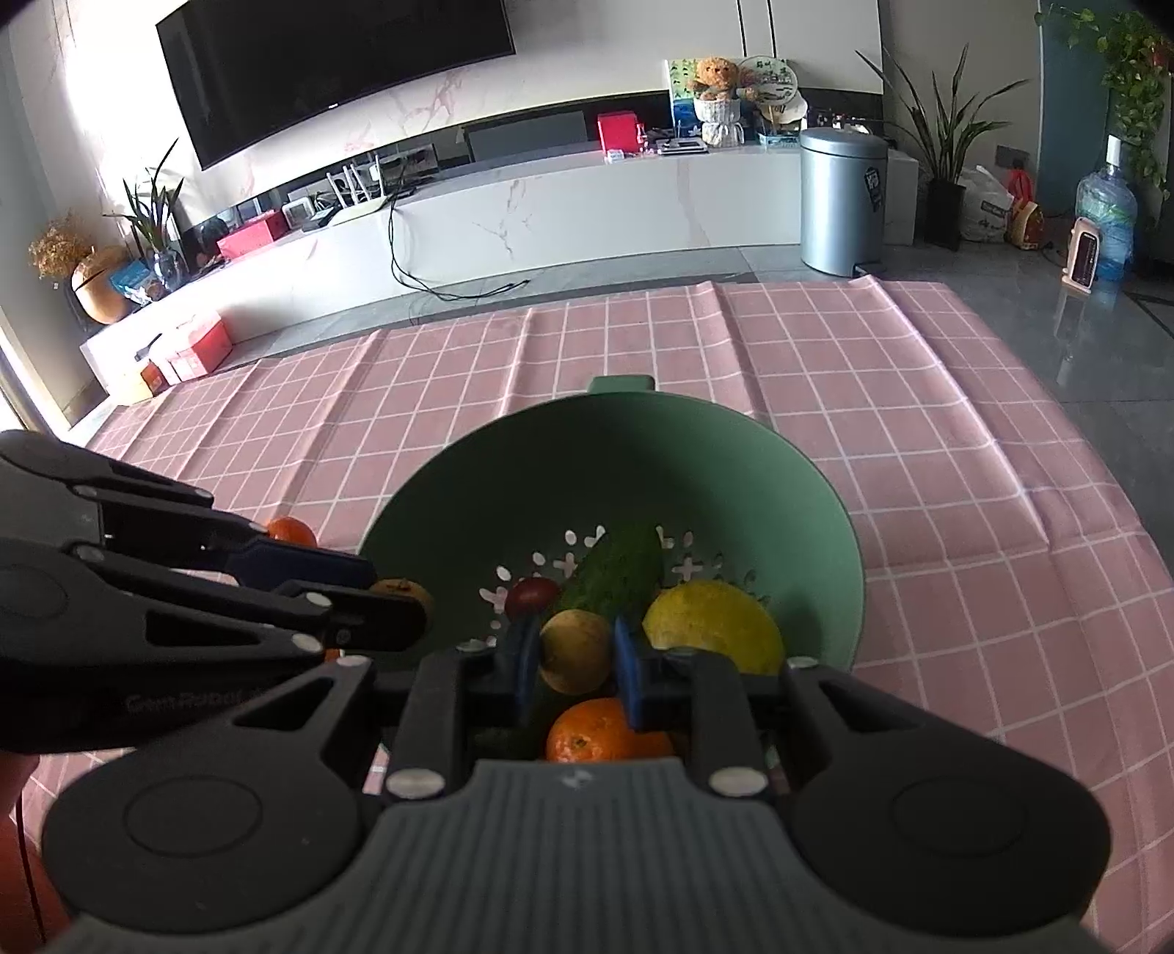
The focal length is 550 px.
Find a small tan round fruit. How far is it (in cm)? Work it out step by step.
Location: (577, 637)
Opposite edges: (575, 609), (575, 694)
Size in pixels = 694 − 609 = 85 px
Actual size ≈ 2.1 cm
Depth = focal length × actual size ÷ size in pixels = 550 × 2.1 ÷ 85 = 13.6 cm
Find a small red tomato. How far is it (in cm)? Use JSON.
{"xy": [532, 594], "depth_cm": 25.4}
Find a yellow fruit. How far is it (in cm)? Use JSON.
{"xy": [703, 614], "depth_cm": 19.0}
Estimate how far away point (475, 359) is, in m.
0.463
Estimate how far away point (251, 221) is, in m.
1.631
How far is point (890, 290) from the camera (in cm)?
44.6
